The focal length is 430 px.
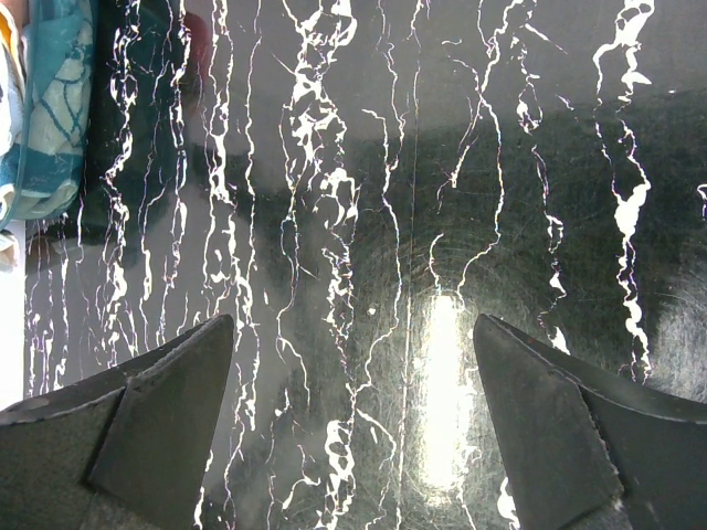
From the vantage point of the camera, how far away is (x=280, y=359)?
0.356 meters

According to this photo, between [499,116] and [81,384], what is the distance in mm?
256

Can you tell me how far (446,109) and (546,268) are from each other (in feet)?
0.393

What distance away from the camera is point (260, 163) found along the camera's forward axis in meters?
0.367

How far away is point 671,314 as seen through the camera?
0.719 ft

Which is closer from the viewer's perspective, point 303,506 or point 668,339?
point 668,339

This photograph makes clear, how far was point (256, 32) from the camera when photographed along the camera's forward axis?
0.369 metres

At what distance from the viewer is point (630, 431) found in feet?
0.213

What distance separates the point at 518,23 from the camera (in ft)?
0.846

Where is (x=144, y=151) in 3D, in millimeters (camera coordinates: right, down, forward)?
(-226, -125, 454)

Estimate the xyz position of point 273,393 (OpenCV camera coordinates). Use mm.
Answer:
(-71, 103, 360)

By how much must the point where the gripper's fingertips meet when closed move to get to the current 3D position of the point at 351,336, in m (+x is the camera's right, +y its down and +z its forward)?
(-0.003, 0.030, 0.170)

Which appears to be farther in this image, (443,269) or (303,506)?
(303,506)

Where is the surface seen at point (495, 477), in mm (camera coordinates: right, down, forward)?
(85, 129, 265)

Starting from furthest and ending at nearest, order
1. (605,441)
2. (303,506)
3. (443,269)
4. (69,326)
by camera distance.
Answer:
(69,326) → (303,506) → (443,269) → (605,441)

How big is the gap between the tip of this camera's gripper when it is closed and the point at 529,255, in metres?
0.150

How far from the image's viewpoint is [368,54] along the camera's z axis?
12.27 inches

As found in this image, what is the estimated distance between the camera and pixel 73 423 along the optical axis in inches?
2.59

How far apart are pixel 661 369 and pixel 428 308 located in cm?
13.2

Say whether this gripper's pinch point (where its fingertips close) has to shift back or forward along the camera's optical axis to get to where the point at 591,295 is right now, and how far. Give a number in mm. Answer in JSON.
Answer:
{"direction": "forward", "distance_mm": 89}

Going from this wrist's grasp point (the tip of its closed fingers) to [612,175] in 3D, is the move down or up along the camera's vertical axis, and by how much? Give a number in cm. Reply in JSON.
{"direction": "up", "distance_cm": 7.1}

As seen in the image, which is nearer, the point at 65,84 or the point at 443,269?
the point at 443,269

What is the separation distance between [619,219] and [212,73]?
358mm

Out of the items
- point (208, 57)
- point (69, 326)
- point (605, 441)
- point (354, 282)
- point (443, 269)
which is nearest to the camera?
point (605, 441)

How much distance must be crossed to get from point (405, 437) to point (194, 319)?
9.09 inches

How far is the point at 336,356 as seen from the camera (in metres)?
0.327

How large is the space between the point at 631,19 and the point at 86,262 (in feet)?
1.856
